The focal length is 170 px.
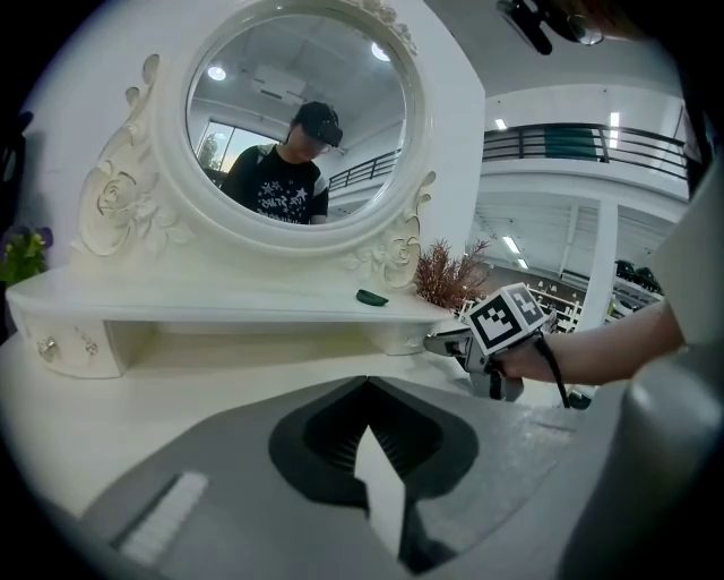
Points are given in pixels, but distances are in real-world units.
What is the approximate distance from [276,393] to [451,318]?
1.146 ft

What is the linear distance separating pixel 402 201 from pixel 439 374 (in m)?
0.348

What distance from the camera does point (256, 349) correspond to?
215mm

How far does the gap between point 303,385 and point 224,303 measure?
131mm

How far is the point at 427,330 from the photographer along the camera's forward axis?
0.324 metres

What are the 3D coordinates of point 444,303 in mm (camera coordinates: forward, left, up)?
(414, -204, -30)

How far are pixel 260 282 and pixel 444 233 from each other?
1.709ft

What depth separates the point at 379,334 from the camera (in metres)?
0.317

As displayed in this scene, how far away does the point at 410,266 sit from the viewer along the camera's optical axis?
40.7 centimetres

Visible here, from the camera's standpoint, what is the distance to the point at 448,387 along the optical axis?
24.5 centimetres

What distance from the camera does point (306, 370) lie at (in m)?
0.211

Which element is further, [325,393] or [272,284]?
[272,284]

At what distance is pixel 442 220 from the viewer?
0.482m

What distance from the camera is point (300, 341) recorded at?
0.269m

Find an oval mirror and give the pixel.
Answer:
[300,125]

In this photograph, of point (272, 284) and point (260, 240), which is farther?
point (272, 284)

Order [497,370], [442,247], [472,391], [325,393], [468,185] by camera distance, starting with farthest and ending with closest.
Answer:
[468,185]
[442,247]
[472,391]
[497,370]
[325,393]

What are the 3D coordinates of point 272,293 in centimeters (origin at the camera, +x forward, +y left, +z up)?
(20.8, 12.1, -0.4)
